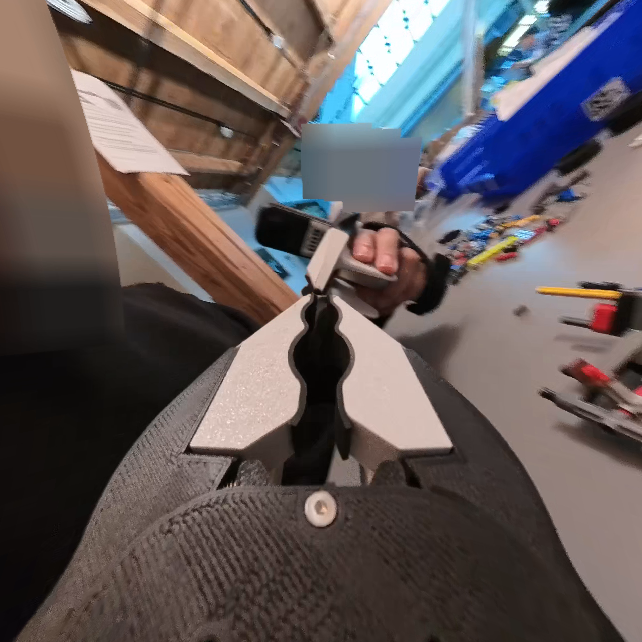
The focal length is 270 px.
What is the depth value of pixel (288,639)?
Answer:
3.7 centimeters.
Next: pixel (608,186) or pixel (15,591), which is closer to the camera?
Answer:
Pixel (15,591).
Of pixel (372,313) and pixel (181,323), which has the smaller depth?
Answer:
Pixel (372,313).
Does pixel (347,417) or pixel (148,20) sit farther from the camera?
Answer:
Pixel (148,20).
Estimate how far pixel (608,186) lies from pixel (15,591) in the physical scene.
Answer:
52.7 centimeters.
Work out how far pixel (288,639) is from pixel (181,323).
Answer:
33.8 centimeters.
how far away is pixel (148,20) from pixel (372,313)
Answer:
338.7 centimeters.
